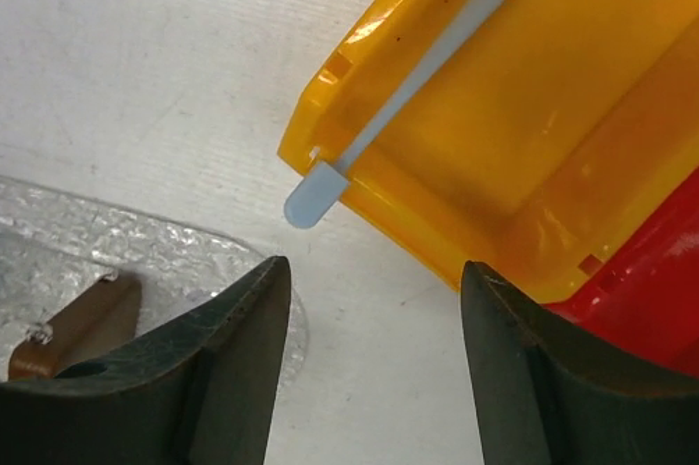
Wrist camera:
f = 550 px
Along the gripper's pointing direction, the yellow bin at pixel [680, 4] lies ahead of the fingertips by 13.7 cm.
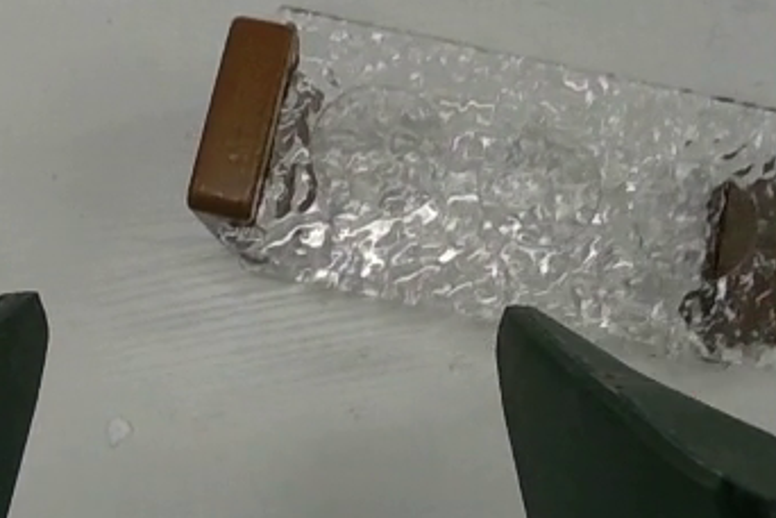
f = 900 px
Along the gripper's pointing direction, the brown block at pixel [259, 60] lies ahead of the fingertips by 11.5 cm.
